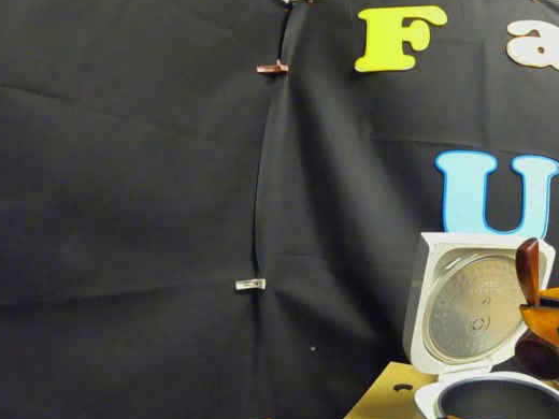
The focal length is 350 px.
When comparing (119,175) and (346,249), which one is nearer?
(119,175)

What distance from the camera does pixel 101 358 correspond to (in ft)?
1.907

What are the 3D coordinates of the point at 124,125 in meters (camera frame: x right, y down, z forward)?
(-0.340, -0.215, 0.674)

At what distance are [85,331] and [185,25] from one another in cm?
84.5

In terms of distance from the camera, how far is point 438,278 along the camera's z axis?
41.0 centimetres

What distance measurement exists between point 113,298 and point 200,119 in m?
0.516

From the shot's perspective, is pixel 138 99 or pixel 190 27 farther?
pixel 190 27

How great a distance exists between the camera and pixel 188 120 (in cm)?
81.6

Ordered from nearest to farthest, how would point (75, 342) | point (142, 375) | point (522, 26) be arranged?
point (75, 342)
point (142, 375)
point (522, 26)

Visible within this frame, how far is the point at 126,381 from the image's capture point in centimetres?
61.2

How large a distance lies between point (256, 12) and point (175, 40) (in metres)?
0.387

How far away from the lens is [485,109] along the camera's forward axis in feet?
2.560

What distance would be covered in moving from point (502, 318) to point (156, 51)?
3.143ft

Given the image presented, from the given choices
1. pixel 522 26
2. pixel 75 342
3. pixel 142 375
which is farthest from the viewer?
pixel 522 26

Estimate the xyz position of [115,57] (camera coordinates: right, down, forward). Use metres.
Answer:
(-0.379, -0.392, 0.635)

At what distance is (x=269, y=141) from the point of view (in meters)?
1.033

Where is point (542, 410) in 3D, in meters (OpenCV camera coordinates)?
(0.382, 0.333, 0.314)

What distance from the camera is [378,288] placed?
33.96 inches

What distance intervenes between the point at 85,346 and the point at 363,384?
2.598ft

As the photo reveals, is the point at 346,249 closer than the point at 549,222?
No

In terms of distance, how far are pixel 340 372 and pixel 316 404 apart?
0.159 metres

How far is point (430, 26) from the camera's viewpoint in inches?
34.79

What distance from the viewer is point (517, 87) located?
743 mm
